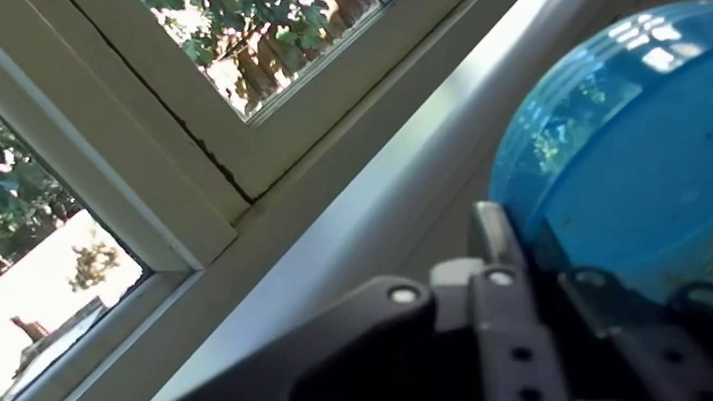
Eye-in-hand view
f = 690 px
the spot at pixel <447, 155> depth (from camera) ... 14.7 in
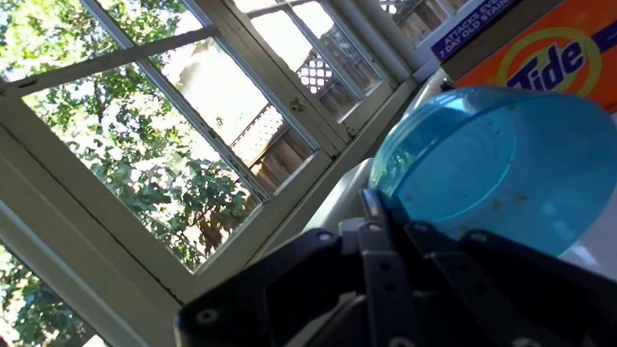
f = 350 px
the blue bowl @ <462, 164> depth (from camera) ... 7.8 in
